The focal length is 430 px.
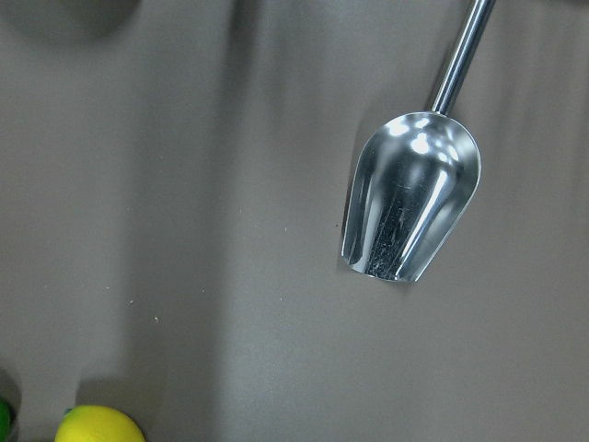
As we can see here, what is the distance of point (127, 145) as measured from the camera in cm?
37.2

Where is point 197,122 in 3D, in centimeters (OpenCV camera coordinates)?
(-8.6, -8.5, 37.1)

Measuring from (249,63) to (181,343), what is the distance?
25.6cm

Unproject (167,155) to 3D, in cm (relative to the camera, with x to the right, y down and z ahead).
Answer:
(-11.3, -5.7, 37.3)

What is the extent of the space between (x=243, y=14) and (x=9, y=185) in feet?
0.83

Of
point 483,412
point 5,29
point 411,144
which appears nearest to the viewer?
point 411,144

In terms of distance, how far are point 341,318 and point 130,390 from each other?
0.673 feet

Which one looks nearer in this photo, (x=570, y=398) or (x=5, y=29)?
(x=5, y=29)

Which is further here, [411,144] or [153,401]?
[153,401]

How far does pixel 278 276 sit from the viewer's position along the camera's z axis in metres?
0.38

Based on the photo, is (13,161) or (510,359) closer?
(13,161)

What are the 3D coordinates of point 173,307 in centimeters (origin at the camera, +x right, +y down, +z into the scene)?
(-11.0, 7.9, 38.5)

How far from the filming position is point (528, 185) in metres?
0.38

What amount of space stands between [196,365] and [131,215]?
148mm

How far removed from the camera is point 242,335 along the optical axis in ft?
1.27

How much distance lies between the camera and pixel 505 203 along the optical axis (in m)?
0.38

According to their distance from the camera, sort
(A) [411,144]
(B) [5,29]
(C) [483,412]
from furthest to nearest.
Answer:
(C) [483,412] > (B) [5,29] > (A) [411,144]

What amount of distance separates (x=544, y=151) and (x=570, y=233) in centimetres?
7.9

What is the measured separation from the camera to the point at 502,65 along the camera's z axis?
1.225 ft

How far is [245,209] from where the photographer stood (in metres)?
0.38

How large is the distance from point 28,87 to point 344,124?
275 millimetres

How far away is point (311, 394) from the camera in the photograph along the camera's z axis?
394mm

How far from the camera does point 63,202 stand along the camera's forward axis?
374 mm
